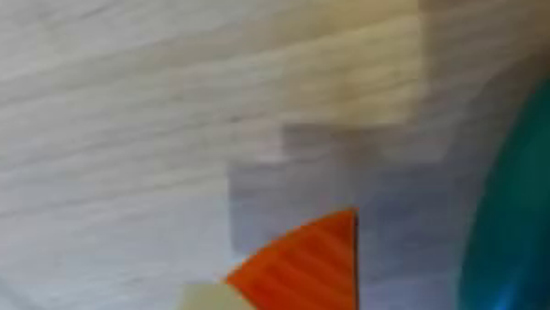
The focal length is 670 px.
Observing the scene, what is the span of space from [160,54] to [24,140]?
0.053m

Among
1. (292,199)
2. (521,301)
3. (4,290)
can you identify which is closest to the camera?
(521,301)

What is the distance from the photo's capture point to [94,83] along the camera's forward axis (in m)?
0.202

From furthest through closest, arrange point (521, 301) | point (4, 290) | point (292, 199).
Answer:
point (4, 290), point (292, 199), point (521, 301)

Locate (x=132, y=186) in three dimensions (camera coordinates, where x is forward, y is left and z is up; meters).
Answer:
(0.215, 0.044, -0.010)

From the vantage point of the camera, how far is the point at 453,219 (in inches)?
8.03

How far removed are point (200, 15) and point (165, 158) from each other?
46 mm

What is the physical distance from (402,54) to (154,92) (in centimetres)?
7.2

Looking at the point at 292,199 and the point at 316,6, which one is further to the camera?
the point at 292,199

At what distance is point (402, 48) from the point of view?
0.184m

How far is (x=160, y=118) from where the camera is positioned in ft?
0.668

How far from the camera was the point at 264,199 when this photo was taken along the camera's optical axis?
210 mm

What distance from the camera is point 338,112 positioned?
0.639ft

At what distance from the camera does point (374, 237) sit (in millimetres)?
210

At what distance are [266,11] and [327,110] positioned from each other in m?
0.032

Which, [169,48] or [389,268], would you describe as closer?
[169,48]

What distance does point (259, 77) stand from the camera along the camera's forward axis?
19.4 cm

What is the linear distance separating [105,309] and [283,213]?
0.076 m

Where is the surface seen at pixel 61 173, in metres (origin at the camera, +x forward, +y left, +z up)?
(0.217, 0.065, -0.006)

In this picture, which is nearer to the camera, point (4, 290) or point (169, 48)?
point (169, 48)

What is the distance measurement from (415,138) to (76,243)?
11.6 centimetres

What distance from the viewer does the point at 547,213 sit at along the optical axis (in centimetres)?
16.9

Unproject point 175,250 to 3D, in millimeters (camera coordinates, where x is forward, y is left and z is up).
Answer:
(223, 32, -32)
